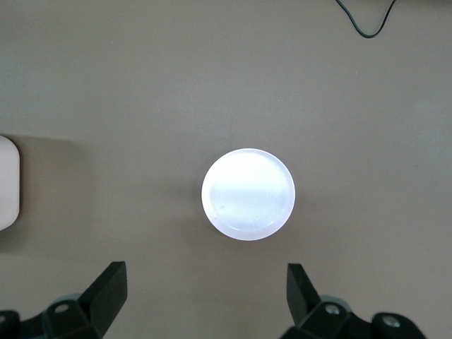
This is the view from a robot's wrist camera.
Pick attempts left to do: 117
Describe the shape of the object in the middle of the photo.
The object in the middle is round.

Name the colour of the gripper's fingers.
The gripper's fingers are black.

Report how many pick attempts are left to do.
117 pick attempts

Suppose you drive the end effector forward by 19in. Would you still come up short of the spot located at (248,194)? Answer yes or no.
No

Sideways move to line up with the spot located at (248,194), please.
Right 2.2in

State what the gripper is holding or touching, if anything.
Nothing

